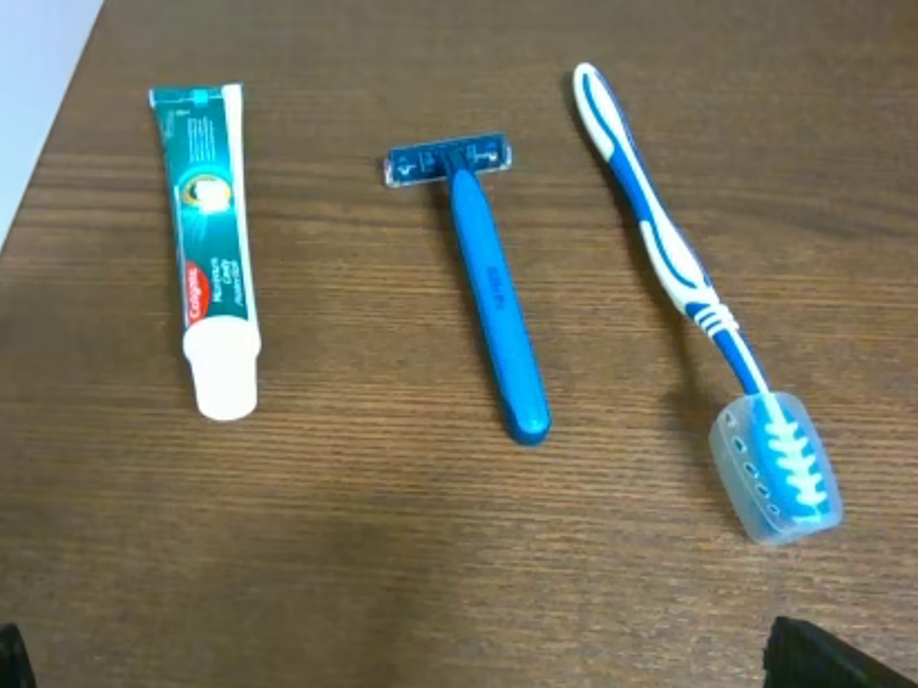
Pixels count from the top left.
[request] If the toothpaste were slid left in the camera's view with the gripper held still, would the two get closer?
[reply] no
[request] Would pulling the toothpaste to the right bring it closer to the centre of the photo?
[reply] yes
